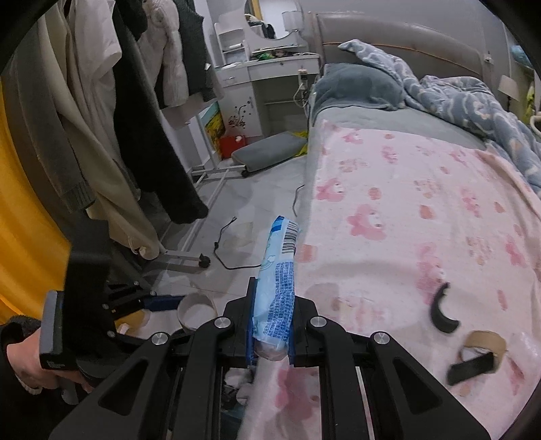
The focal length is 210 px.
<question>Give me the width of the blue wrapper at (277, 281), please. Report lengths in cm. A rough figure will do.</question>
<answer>about 2 cm</answer>
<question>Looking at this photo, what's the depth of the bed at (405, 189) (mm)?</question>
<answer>about 274 mm</answer>
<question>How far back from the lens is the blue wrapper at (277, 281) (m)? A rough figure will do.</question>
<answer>about 0.10 m</answer>
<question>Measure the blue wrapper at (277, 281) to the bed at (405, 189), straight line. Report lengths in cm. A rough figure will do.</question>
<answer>about 29 cm</answer>
